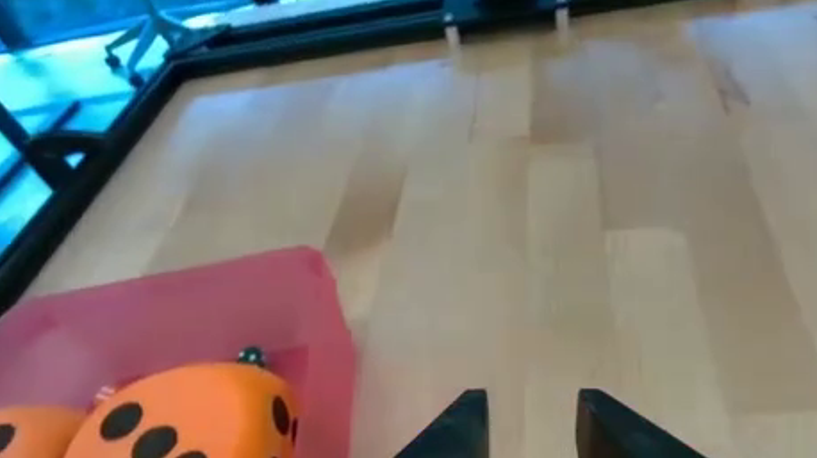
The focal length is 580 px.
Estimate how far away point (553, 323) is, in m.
0.341
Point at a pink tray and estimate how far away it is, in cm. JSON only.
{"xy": [81, 341], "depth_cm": 34.6}
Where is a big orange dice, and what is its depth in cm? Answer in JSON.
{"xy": [179, 453], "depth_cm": 22.0}
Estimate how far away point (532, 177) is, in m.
0.430
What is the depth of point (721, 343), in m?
0.316
